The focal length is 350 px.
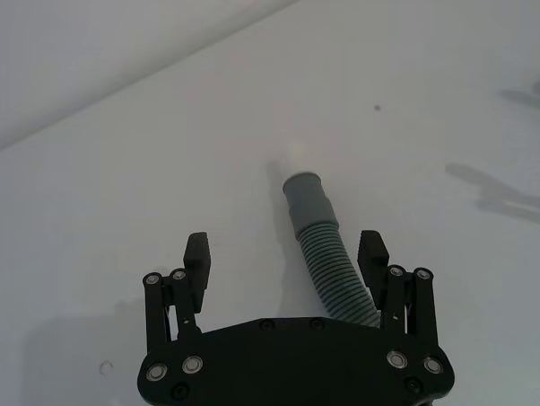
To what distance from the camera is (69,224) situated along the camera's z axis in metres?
0.226

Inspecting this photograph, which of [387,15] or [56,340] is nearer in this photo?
[56,340]

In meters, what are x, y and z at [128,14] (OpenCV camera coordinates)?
(-0.119, -0.158, 0.295)

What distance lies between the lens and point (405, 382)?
96 millimetres

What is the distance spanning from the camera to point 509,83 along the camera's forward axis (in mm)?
273

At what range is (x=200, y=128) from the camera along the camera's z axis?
0.259 m

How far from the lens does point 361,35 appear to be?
0.305 meters

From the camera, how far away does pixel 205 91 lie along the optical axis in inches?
10.91

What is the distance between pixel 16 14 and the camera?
0.819 feet

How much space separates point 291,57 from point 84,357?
0.257m

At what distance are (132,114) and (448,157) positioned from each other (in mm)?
231

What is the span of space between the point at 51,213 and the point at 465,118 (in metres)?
0.294

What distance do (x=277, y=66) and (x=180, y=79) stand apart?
0.260 feet

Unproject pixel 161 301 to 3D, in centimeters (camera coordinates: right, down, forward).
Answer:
(-4.2, 3.8, 13.6)

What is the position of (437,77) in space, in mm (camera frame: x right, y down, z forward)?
(132, -99, 276)

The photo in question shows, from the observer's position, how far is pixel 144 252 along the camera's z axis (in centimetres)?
21.6

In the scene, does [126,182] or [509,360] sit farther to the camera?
[126,182]

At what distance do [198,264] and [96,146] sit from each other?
0.518ft

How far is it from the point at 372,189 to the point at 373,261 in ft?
0.289

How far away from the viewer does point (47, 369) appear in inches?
7.33
